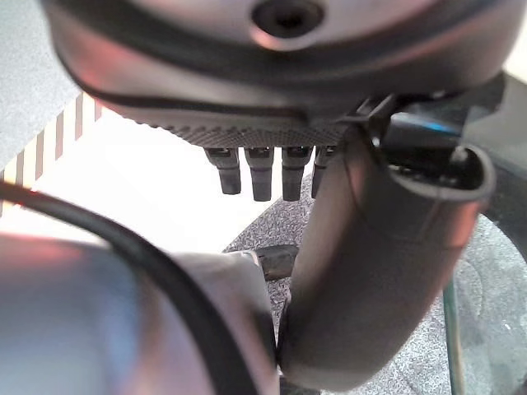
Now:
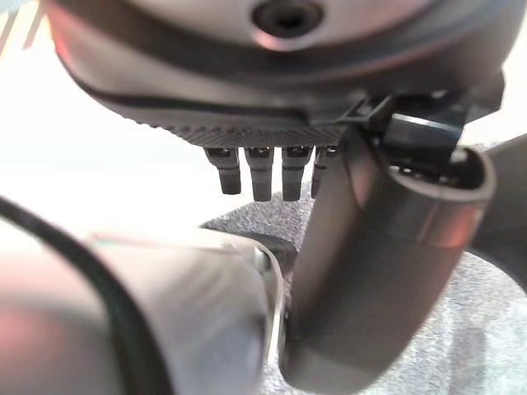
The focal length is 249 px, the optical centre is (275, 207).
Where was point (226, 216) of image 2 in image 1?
[234, 242]
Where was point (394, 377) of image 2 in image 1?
[428, 328]
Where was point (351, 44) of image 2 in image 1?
on the gripper
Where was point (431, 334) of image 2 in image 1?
hidden
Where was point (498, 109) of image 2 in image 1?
on the gripper
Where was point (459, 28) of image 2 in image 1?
on the gripper
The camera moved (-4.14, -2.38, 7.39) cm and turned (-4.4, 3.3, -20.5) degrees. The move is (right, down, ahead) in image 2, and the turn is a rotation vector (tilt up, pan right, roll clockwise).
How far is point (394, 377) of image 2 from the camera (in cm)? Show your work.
Same point in image 1: (428, 328)
Lens distortion: small
Without the rotation = (428, 328) rotated by (4.4, -3.3, 20.5) degrees = (359, 342)
Shift in x = 359 − 394 = -35 px
Pixels from centre = 359 − 275 = 84 px
Depth = (focal length × move right − pixels from centre × move ahead) ÷ shift = (249 × (-4.14) − 84 × 7.39) ÷ (-35) = (-1030.86 − 620.76) ÷ (-35) = -1651.62 ÷ (-35) = 47.2 cm
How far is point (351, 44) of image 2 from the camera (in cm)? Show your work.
Same point in image 1: it moves with the camera, so can't triangulate
Depth ≈ 4.5 cm
